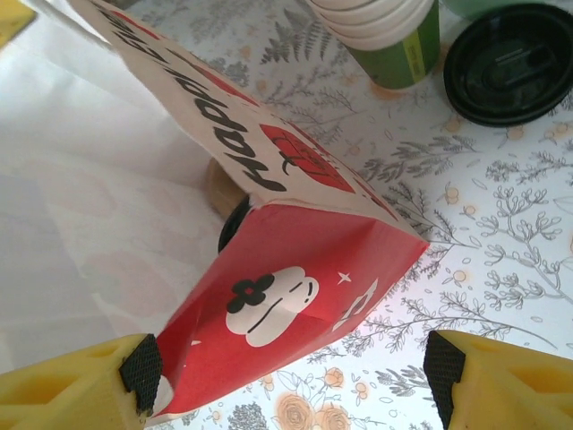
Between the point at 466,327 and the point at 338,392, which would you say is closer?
the point at 466,327

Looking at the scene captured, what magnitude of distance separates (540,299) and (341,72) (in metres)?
0.27

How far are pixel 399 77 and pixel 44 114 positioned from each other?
0.876ft

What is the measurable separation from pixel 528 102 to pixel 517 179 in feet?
0.19

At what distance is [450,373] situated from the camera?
81 mm

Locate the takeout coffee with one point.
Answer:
(235,224)

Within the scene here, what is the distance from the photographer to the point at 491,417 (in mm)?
66

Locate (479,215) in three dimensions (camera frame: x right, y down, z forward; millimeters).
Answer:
(156, 1, 284)

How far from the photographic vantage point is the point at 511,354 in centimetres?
7.4

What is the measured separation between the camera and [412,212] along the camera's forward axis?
31.0 centimetres

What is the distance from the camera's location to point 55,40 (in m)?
0.20

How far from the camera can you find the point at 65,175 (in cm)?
23.8

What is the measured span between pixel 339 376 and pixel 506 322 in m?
0.15

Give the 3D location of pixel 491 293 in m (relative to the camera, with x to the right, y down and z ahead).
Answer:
(0.159, 0.062, 0.272)

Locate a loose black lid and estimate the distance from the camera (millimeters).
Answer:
(508, 61), 271 millimeters

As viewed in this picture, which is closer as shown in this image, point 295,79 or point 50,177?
point 50,177

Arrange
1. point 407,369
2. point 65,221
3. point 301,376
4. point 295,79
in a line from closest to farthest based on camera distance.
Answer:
1. point 65,221
2. point 407,369
3. point 301,376
4. point 295,79

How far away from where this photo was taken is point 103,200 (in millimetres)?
249

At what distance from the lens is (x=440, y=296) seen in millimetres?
289
